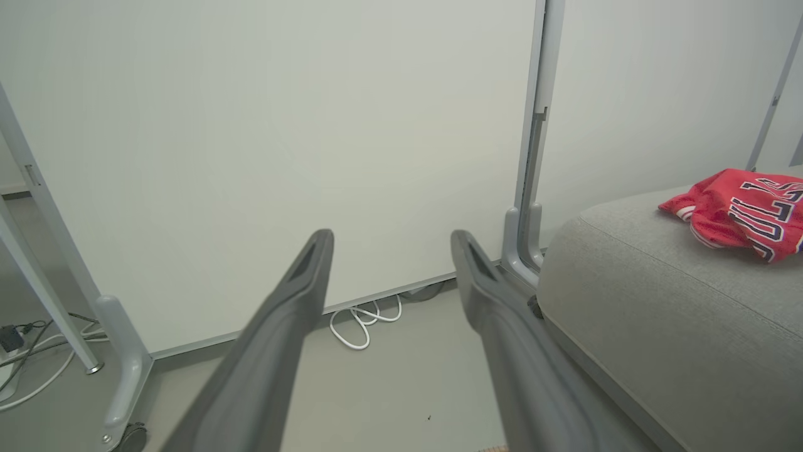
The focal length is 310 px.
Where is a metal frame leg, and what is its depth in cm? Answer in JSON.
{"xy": [127, 343], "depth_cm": 61.7}
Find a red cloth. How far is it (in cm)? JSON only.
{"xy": [740, 208], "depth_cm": 38.0}
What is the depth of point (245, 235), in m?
0.633
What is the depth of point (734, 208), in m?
0.382
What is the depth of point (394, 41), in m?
0.589
